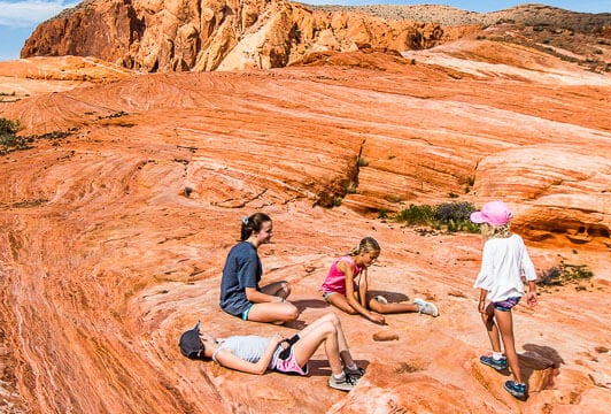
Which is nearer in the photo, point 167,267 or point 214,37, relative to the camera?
point 167,267

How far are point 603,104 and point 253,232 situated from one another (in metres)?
18.5

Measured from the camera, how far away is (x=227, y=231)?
10.3m

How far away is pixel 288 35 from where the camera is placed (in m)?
56.5

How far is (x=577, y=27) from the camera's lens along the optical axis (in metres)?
62.8

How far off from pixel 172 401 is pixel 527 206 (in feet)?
35.0

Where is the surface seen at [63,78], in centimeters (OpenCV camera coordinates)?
(-1911, -1011, 4185)

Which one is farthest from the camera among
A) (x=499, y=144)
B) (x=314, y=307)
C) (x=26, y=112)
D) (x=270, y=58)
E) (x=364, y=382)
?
(x=270, y=58)

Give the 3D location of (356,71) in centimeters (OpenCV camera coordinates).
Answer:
(225, -597, 2398)

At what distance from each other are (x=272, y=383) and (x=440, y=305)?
3.06 meters

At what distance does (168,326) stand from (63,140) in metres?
12.4

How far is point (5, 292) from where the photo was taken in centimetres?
688

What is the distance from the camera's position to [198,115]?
17629mm

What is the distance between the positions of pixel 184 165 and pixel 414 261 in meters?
7.01

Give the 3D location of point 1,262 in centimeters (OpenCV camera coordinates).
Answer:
(-466, 85, 803)

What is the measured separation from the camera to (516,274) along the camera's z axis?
5150mm

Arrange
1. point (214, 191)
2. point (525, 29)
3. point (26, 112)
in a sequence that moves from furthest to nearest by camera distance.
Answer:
point (525, 29) → point (26, 112) → point (214, 191)

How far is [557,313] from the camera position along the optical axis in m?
7.93

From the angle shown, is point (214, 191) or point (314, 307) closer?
point (314, 307)

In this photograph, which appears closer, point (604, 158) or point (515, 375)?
point (515, 375)

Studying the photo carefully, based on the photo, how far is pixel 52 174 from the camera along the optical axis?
13.5 meters

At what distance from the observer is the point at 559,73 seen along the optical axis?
27229 mm

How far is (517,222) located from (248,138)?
25.1ft
